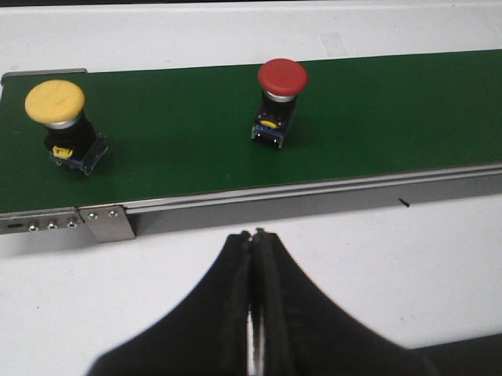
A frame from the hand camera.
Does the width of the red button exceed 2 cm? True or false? true
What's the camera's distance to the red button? As far as I can tell, the red button is 30 cm from the camera.
